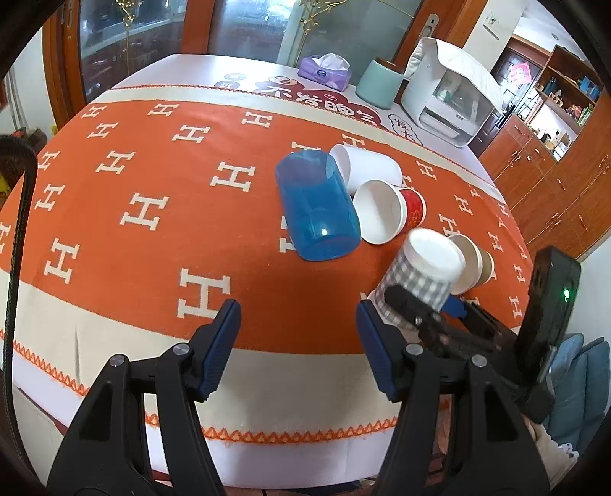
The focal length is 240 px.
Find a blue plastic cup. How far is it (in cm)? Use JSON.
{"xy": [317, 206], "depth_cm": 20.9}
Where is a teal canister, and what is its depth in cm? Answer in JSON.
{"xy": [380, 86], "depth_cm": 51.6}
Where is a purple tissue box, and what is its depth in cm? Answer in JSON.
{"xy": [325, 71], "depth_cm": 51.4}
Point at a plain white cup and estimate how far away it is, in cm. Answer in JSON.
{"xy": [367, 168], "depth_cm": 26.9}
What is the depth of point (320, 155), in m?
0.238
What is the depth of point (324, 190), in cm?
22.0
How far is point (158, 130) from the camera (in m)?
0.287
